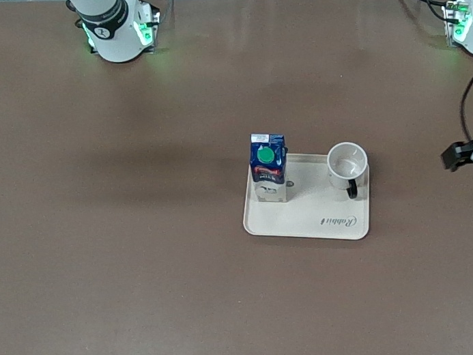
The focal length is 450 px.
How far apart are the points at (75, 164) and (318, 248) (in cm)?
67.4
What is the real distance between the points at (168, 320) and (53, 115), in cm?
65.7
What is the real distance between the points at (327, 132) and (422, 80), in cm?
30.6
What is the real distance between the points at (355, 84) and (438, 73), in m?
0.236
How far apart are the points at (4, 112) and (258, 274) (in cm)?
84.1
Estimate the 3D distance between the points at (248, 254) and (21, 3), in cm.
106.5
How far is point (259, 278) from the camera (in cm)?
106.2
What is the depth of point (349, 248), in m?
1.081
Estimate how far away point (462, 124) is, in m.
1.189
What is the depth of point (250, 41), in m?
1.286
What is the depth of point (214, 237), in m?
1.101
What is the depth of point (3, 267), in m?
1.084
